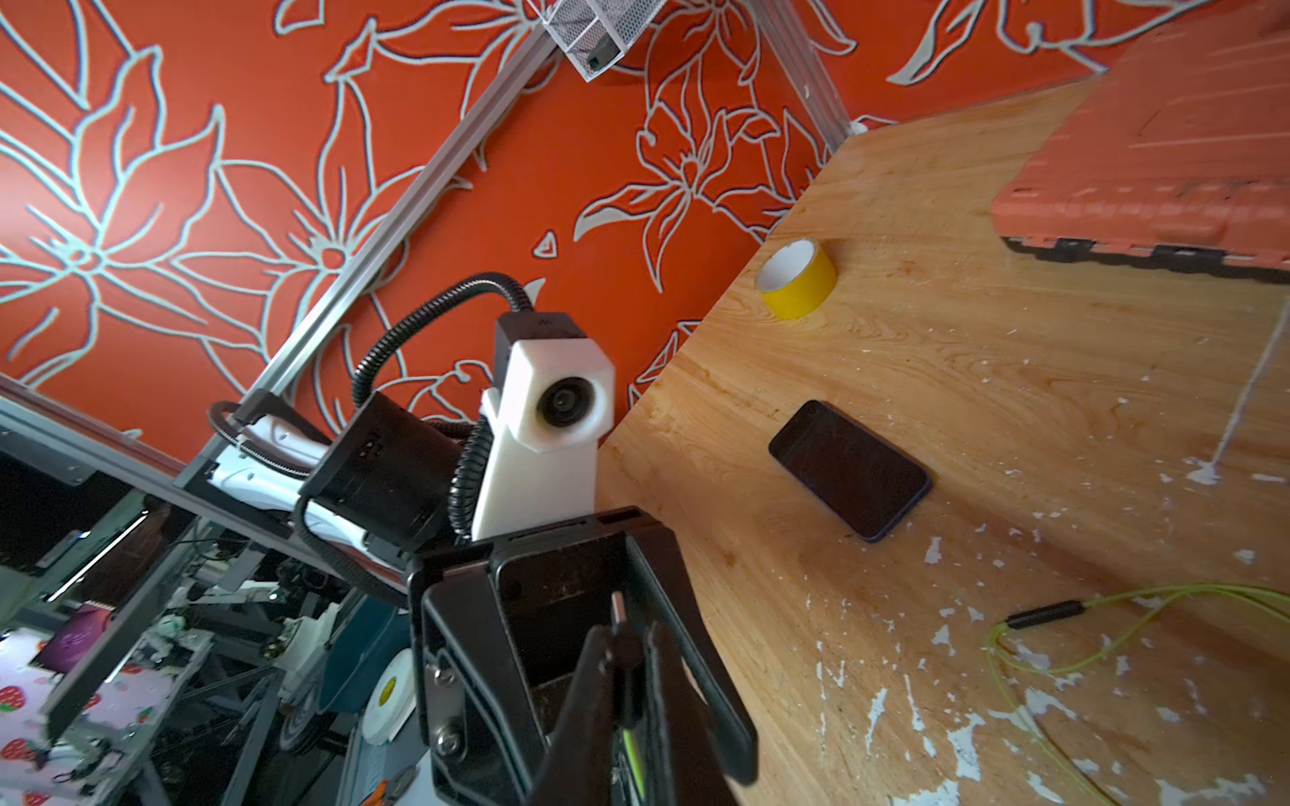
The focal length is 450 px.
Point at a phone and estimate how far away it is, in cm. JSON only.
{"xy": [848, 465], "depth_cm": 40.9}
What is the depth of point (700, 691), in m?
0.152
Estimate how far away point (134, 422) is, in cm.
59.0
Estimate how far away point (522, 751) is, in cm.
12.0
